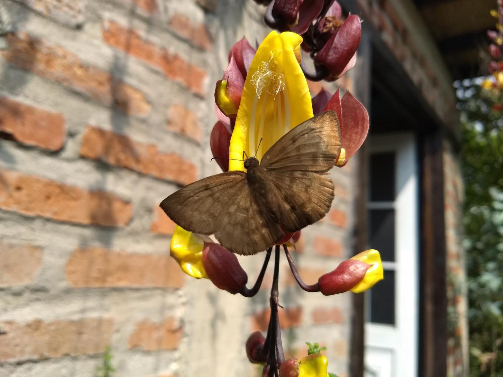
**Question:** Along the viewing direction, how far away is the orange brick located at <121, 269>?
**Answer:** 95.2 centimeters

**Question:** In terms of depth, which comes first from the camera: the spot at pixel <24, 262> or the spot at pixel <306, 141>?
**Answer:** The spot at pixel <306, 141>

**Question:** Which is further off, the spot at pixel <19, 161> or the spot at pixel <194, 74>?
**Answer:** The spot at pixel <194, 74>

